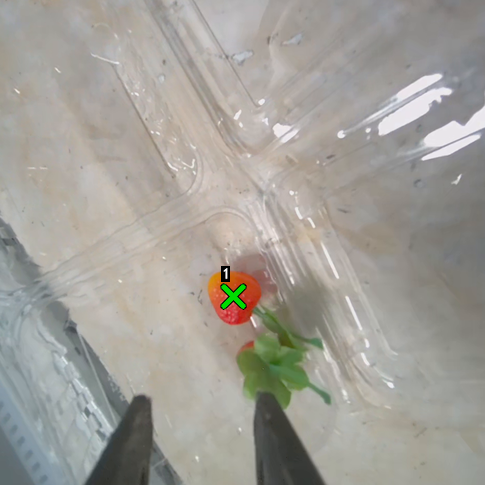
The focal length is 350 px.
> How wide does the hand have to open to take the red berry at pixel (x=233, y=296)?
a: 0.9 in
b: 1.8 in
a
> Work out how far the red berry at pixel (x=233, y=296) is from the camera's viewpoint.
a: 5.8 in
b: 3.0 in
a
